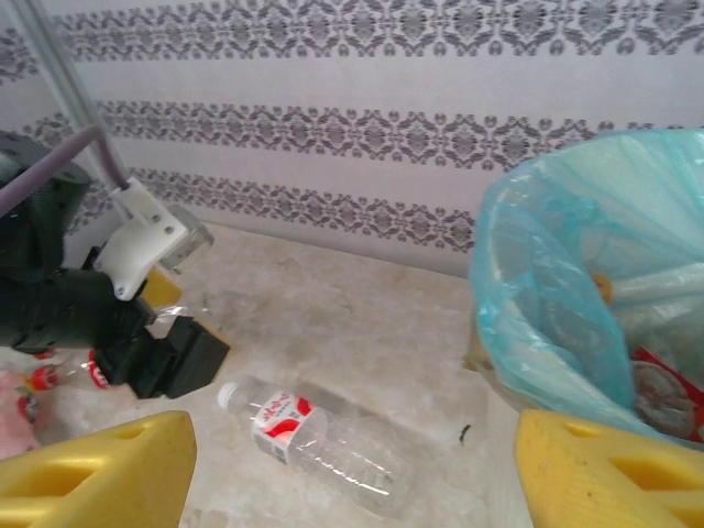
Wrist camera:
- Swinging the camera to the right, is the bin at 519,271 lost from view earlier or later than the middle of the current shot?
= later
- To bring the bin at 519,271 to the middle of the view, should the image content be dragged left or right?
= left
